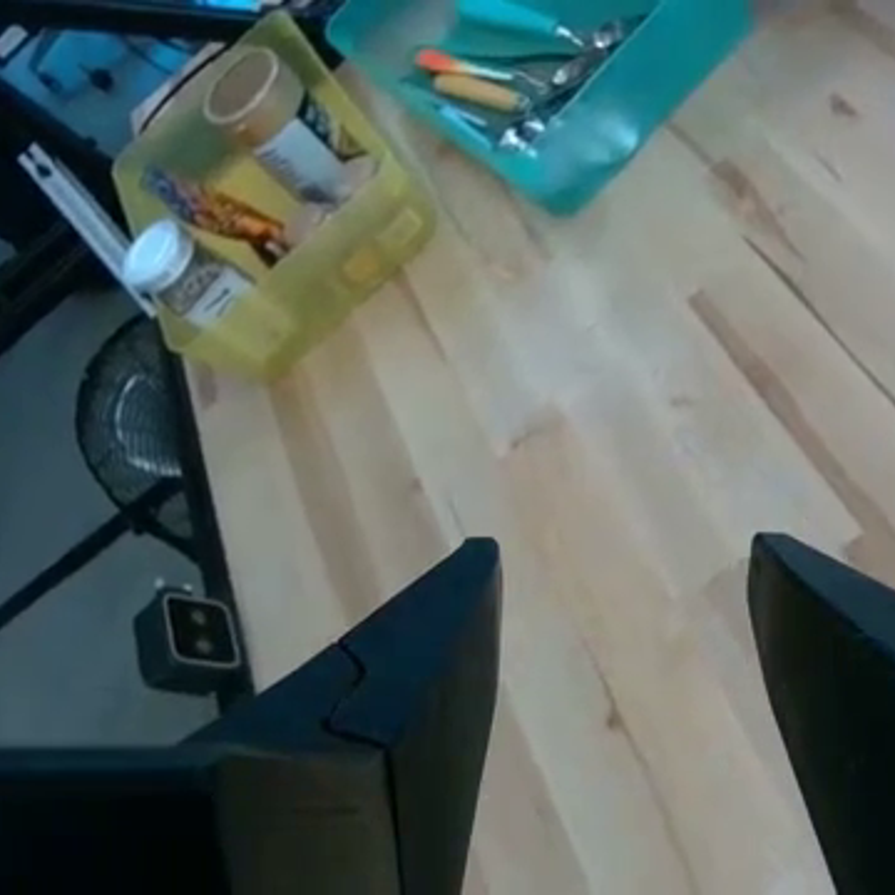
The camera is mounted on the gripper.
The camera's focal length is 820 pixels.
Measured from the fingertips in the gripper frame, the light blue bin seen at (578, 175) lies 0.2 centimetres to the left, 3.6 centimetres up and 39.5 centimetres forward.
